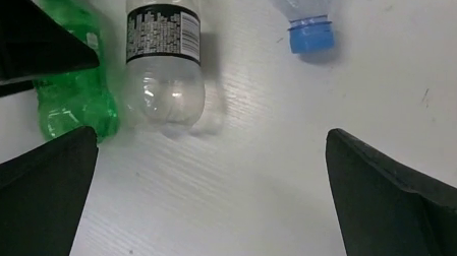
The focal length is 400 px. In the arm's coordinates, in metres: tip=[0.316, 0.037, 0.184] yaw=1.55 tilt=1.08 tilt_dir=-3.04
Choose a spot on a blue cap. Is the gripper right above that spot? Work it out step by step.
Blue cap: at (309, 38)
Where the gripper would land: (267, 150)
Gap right in the picture ≈ 0.036 m
Gap up in the picture ≈ 0.080 m
Picture right, in the arm's axes = (cos(yaw), sin(yaw)) = (cos(1.55), sin(1.55)) = (0.021, 1.000)
Picture up, in the arm's axes = (-sin(yaw), cos(yaw)) = (-1.000, 0.021)
Move = gap right × picture right + gap up × picture up = 0.036 × (0.021, 1.000) + 0.080 × (-1.000, 0.021) = (-0.079, 0.038) m
New position = tip + move = (0.316, 0.037) + (-0.079, 0.038) = (0.237, 0.075) m
Length of the move = √((-0.079)² + 0.038²) = 0.088 m
Lined up (within 0.02 m)? 0.088 ≥ 0.02, so no
